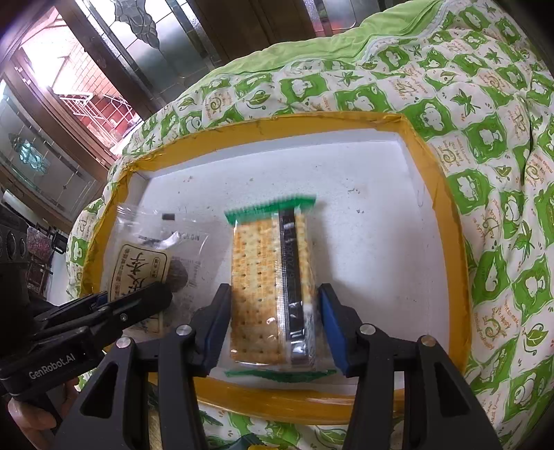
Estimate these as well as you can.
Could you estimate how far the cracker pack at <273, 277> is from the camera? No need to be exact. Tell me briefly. Looks like 11 cm.
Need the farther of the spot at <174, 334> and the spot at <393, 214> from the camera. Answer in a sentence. The spot at <393, 214> is further.
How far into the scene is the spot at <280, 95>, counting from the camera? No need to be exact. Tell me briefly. Maybe 17 cm.
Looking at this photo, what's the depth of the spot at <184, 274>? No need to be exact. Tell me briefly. About 15 cm from the camera.
